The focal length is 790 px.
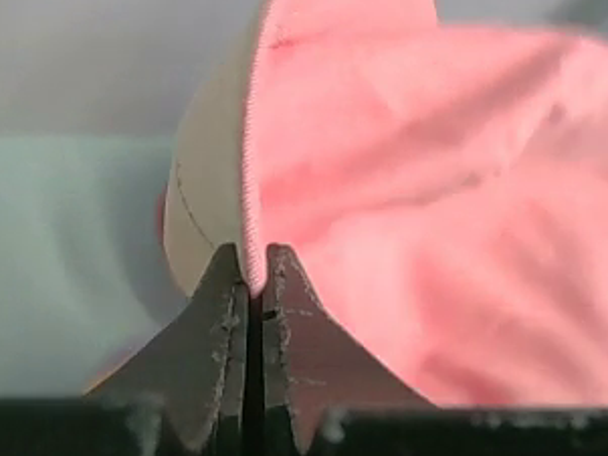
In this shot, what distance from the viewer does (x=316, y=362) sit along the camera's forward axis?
0.09 m

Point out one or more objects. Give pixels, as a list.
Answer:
- pink hat (421, 200)

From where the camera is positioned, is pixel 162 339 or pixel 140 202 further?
pixel 140 202

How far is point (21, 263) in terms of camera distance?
67.2 centimetres

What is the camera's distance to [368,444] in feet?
0.11

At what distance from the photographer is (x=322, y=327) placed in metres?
0.10

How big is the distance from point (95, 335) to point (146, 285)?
76 mm

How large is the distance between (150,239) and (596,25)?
2.003 feet

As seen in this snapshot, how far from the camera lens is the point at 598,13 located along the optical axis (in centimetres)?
96.9

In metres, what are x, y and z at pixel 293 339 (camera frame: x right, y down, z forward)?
(-0.001, 0.013, 0.097)

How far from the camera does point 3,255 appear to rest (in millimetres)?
667

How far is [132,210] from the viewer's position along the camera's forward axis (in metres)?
0.77

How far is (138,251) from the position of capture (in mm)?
749

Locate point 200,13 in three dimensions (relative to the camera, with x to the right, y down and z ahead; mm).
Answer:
(-93, -194, 696)

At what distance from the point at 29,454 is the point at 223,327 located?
0.07m

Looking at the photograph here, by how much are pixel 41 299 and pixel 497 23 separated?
628mm
